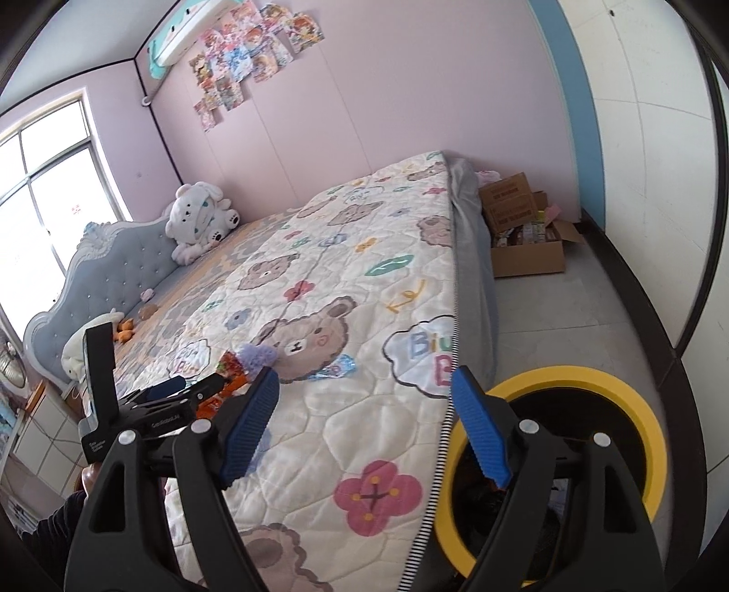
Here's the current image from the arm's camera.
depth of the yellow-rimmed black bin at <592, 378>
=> 24.6 centimeters
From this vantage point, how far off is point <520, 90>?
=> 99.0 centimeters
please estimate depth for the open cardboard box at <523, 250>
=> 121.1 centimeters
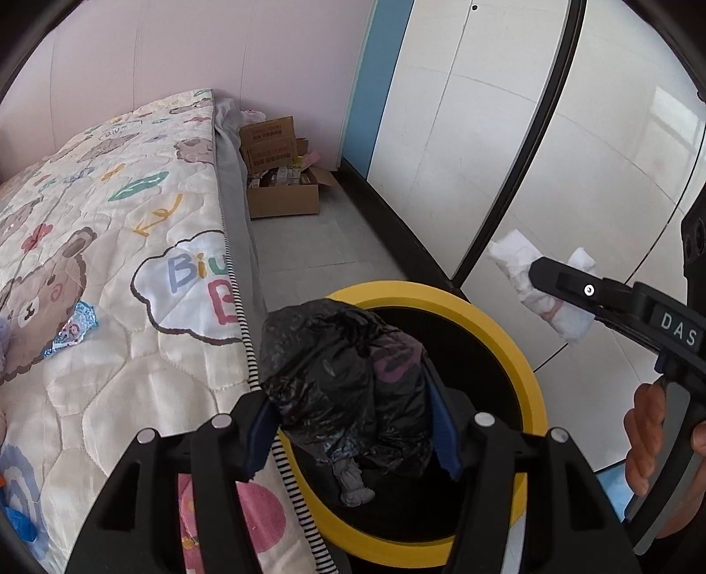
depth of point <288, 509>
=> 11.8 centimeters
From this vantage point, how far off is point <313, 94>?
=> 115.3 centimeters
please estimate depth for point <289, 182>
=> 131.8 centimeters
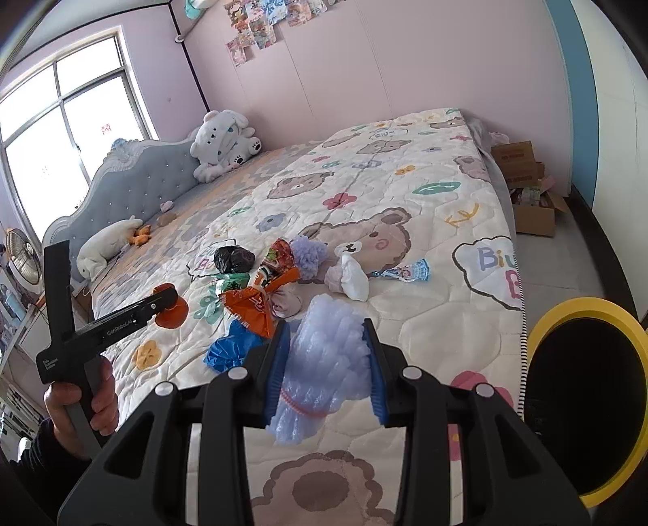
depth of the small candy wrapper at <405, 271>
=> 31.2 centimeters
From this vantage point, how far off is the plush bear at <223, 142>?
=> 184.6 centimeters
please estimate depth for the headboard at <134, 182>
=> 150.0 centimeters
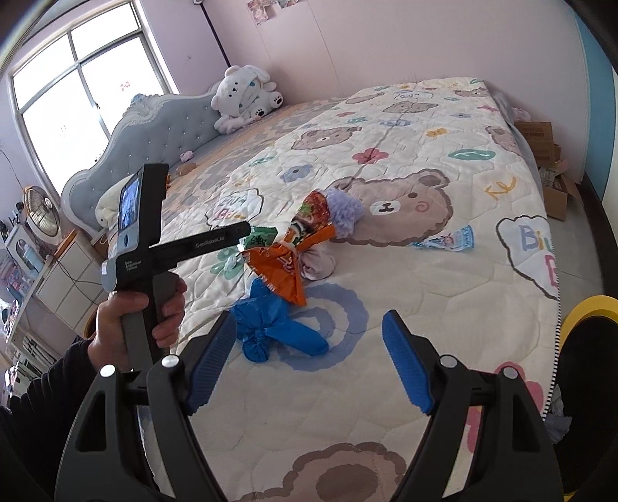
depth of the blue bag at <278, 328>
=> 21.6 centimeters
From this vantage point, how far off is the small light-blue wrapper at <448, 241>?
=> 24.6 centimeters
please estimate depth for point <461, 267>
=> 21.9 centimeters
